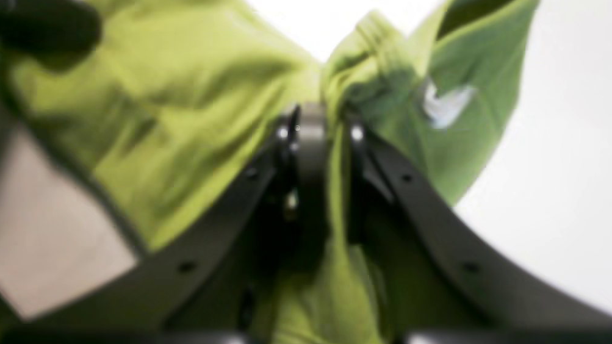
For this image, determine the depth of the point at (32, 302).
Around 8.3 in.
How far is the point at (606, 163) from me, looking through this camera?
Around 8.6 in.
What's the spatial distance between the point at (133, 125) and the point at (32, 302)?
Around 4.8 in.
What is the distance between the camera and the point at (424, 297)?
Around 2.5 in.
